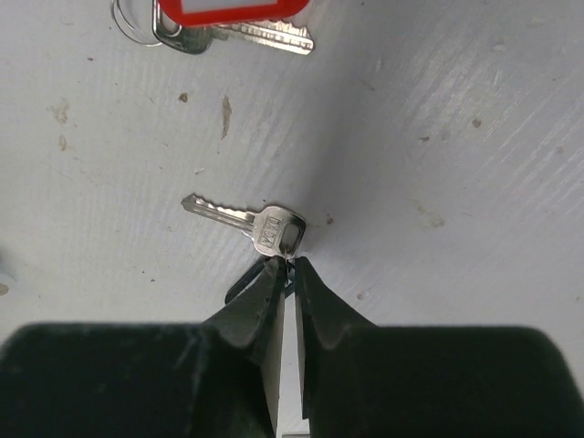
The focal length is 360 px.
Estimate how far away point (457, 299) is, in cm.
15.6
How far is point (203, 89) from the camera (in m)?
0.12
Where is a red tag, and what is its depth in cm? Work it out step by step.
Position in the image: (187, 13)
Opposite edges: (164, 13), (296, 13)
Span in pixels = 296 - 164 = 132 px
Real span: about 4.1 cm
Distance = focal length * real span / span in pixels = 360 * 4.1 / 132 = 11.2 cm
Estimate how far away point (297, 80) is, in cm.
11.8
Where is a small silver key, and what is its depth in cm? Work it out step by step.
Position in the image: (275, 228)
Opposite edges: (185, 198), (300, 241)
Span in pixels = sqrt((300 - 185)^2 + (241 - 198)^2) = 123 px
Real span: about 5.2 cm
Distance = focal length * real span / span in pixels = 360 * 5.2 / 123 = 15.2 cm
